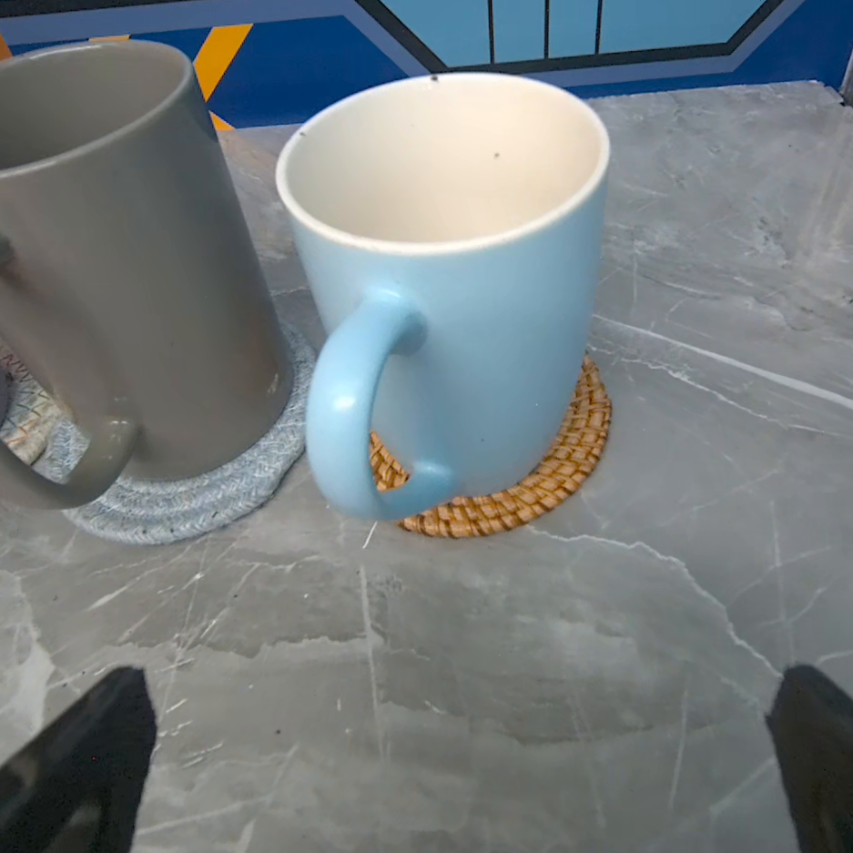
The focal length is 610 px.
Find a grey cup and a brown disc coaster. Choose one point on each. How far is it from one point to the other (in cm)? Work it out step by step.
Grey cup: at (57, 173), depth: about 14.2 cm
Brown disc coaster: at (488, 514), depth: about 20.3 cm
Difference across the image: about 13.5 cm
Depth difference = 20.3 - 14.2 = 6.1 cm
Distance = sqrt(difference across the image^2 + depth difference^2) = sqrt(13.5^2 + 6.1^2) = 14.8 cm
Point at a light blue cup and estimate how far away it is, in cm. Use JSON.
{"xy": [446, 177], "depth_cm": 19.3}
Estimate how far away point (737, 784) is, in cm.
15.3
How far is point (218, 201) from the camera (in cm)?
18.2
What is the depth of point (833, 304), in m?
0.266
